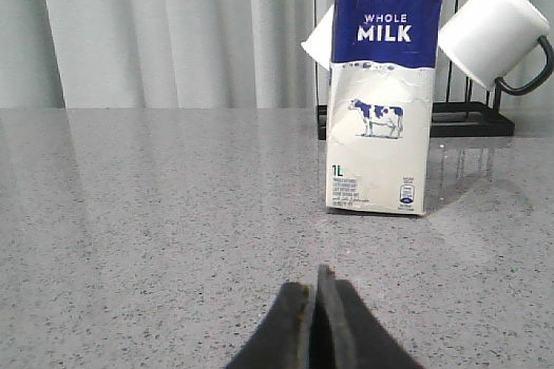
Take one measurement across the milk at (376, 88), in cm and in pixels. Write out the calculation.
True size ≈ 7.1 cm
Opposite edges: (329, 84), (432, 93)
Apparent size = √((432 - 329)² + (93 - 84)²) = 103 px
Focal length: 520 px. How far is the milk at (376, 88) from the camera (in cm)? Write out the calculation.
Depth = focal length · true size / apparent size = 520 · 7.1 / 103 = 35.8 cm
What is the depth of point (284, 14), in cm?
73.3
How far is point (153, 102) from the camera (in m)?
0.795
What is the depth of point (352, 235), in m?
0.363
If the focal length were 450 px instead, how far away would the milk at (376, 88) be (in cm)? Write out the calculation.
Depth = focal length · true size / apparent size = 450 · 7.1 / 103 = 31.0 cm
